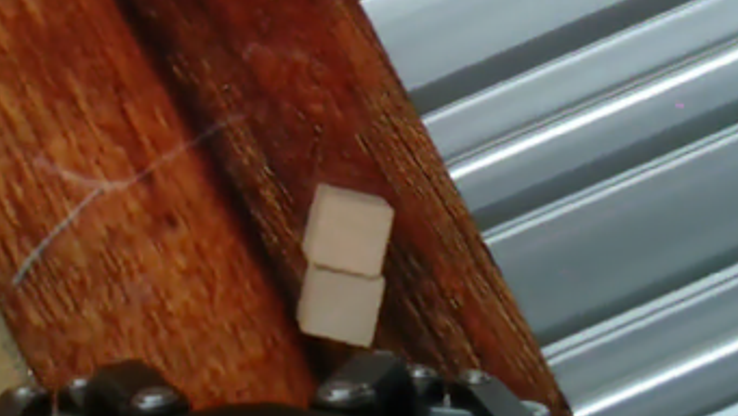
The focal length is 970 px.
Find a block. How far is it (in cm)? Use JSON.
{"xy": [353, 215], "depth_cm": 26.6}
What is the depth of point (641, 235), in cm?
29.0
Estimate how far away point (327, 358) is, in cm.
28.8
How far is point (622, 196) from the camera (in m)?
0.289
